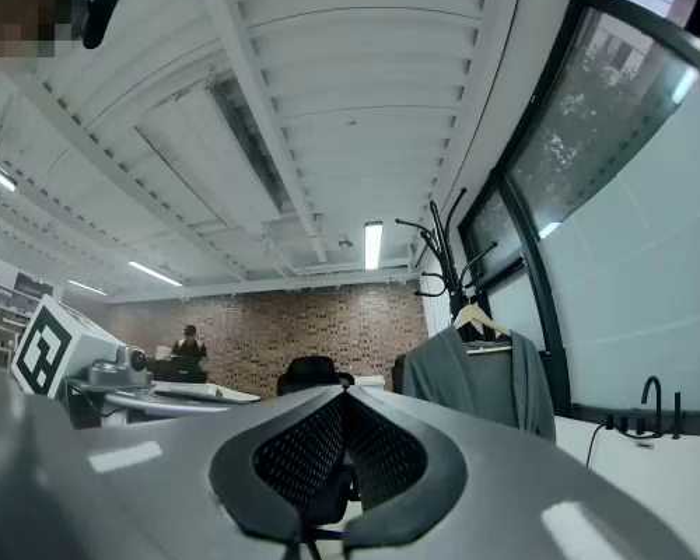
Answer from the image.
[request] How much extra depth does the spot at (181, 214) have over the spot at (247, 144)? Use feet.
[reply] 2.8
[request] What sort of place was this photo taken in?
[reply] It looks like an indoor office or workshop with a brick wall and large windows.
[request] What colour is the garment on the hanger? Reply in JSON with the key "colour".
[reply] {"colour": "grey"}
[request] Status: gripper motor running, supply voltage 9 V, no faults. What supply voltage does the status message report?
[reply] The reported supply voltage is 9 V.
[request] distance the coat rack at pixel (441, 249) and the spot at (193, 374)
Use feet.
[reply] 8.5
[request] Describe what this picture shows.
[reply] A wide-angle view across a room shows a black gripper in front, a garment hanging from a black stand, a cube with a black and white pattern, and a person near the far brick wall.
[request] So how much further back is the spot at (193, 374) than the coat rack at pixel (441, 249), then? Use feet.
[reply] 3.6
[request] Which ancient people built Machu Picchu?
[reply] The Inca
